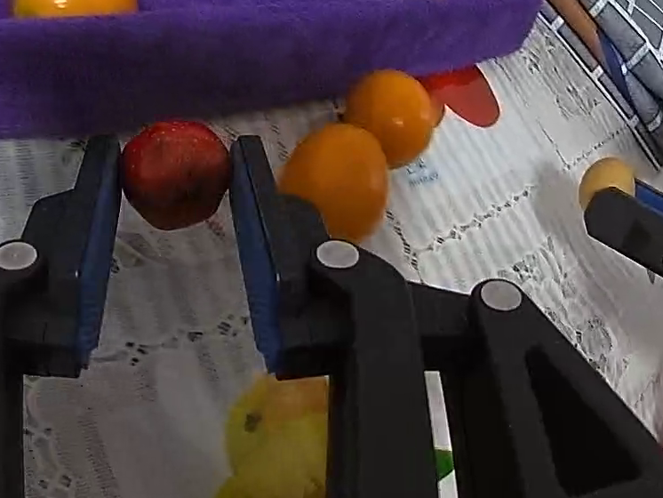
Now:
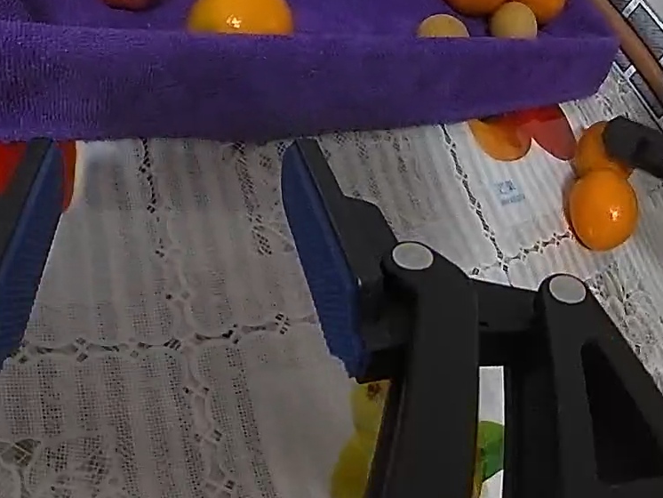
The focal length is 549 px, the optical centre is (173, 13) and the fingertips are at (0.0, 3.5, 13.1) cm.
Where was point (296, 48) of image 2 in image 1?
[126, 28]
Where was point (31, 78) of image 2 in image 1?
out of view
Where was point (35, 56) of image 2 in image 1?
out of view
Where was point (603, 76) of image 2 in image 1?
[526, 29]
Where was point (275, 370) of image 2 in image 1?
[129, 405]
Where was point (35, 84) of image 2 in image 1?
out of view
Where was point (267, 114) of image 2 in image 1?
[100, 105]
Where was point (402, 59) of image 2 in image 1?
[270, 30]
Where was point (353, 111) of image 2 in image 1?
[214, 94]
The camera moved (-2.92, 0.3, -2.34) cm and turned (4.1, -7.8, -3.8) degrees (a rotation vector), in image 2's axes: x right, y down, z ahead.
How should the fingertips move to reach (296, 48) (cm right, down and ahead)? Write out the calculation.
In image 1: (126, 28)
Lens distortion: small
Without the rotation = (126, 28) rotated by (-4.1, 7.8, 3.8) degrees = (199, 67)
Disparity in x = 199 − 296 = -97 px
Pixels from centre = 199 − 173 = 26 px
Depth = (focal length × move right − pixels from centre × move ahead) / disparity = (549 × (-2.92) − 26 × (-2.34)) / (-97) = (-1603.08 − (-60.84)) / (-97) = -1542.24 / (-97) = 15.9 cm
Right of the camera = (x − centre x) × depth / focal length = (296 − 173) × 15.9 / 549 = 3.6 cm
Down from the camera = (y − centre y) × depth / focal length = (48 − 13) × 15.9 / 549 = 1.0 cm
Offset = (right, down, depth) − fingertips = (3.6, 1.0, 15.9) − (0.0, 3.5, 13.1) = (3.6, -2.5, 2.8) cm
Between the fingers? no
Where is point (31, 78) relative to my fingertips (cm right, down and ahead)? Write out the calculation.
In image 1: out of view, so can't triangulate
Depth ≈ 13.5 cm
Right of the camera = (x − centre x) × depth / focal length = (31 − 173) × 13.5 / 549 = -3.5 cm
Down from the camera = (y − centre y) × depth / focal length = (78 − 13) × 13.5 / 549 = 1.6 cm
Offset = (right, down, depth) − fingertips = (-3.5, 1.6, 13.5) − (0.0, 3.5, 13.1) = (-3.5, -1.9, 0.4) cm
Between the fingers? maybe
